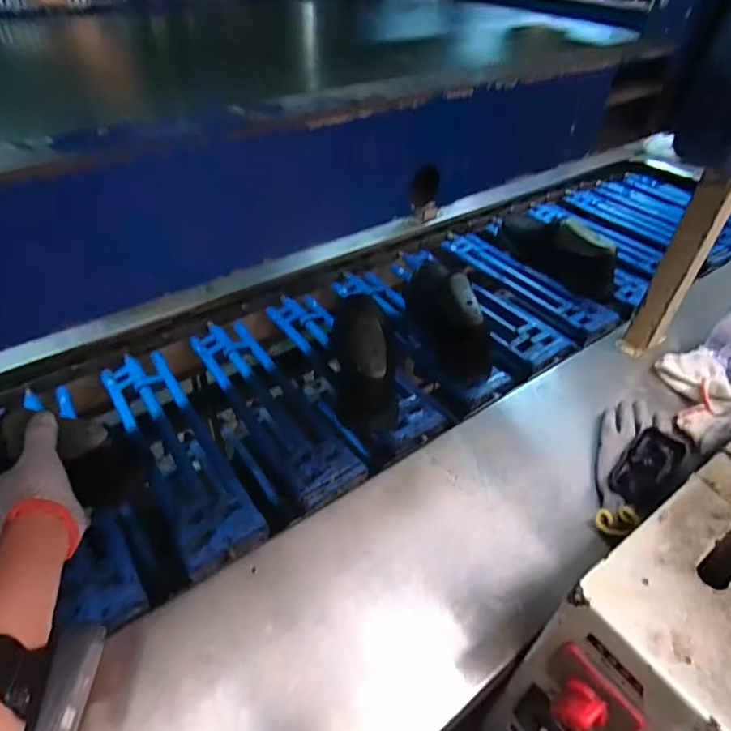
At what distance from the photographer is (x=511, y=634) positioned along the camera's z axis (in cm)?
45.8

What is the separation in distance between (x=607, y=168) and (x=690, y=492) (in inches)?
49.77

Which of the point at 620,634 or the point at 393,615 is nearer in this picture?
the point at 620,634

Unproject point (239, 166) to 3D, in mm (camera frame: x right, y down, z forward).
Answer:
(-66, -104, 256)

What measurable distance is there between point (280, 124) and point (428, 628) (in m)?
0.440

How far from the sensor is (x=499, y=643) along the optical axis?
1.482 ft

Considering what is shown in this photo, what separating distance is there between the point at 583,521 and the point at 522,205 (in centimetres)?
90.7

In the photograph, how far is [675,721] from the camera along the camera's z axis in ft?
1.007

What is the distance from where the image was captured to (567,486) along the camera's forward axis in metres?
0.579

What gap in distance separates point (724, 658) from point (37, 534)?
1.692 ft

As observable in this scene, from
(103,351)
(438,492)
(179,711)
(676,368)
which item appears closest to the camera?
(179,711)

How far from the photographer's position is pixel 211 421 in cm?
91.4

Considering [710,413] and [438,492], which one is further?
[710,413]

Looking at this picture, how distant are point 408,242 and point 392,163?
77.8 centimetres

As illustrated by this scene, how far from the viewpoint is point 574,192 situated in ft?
4.241

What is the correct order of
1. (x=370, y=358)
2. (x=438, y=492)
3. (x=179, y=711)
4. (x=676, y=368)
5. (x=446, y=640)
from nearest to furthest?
1. (x=179, y=711)
2. (x=446, y=640)
3. (x=438, y=492)
4. (x=370, y=358)
5. (x=676, y=368)

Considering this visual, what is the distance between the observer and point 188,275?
0.884 feet

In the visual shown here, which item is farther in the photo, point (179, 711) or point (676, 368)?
point (676, 368)

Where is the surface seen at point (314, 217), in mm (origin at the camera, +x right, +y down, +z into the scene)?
(-31, -90, 298)

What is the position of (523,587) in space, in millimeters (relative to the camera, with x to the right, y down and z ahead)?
(155, 218, 483)

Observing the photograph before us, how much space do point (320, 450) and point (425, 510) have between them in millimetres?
173

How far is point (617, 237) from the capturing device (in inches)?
45.57

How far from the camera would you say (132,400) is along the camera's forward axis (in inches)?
29.82
